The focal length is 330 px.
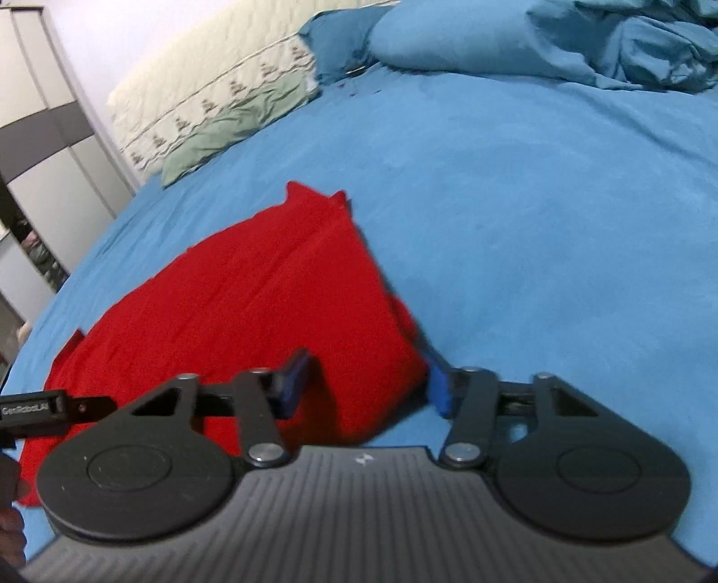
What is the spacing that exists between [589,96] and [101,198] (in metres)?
1.87

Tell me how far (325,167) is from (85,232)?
4.597 feet

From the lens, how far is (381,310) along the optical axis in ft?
0.46

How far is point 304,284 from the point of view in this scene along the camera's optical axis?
170 mm

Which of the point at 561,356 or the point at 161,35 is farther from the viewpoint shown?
the point at 161,35

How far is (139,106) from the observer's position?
1111mm

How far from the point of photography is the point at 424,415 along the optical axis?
11.3 cm

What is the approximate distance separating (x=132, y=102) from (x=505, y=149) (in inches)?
65.07

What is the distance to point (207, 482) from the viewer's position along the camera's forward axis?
46 mm

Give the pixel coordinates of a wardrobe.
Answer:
(40, 148)

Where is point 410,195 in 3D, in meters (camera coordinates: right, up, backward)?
(0.034, 0.066, -0.237)

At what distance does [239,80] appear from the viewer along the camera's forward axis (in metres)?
1.14

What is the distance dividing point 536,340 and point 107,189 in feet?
6.27

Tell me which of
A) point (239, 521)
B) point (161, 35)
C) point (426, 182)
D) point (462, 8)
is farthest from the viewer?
point (161, 35)

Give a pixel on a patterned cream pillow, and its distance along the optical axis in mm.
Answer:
[215,85], 1132 mm

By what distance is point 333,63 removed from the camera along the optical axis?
41.34 inches

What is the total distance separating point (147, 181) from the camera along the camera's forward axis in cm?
128.4

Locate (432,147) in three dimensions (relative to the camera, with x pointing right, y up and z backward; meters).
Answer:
(0.063, 0.128, -0.287)

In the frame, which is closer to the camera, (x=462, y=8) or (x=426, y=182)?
(x=426, y=182)
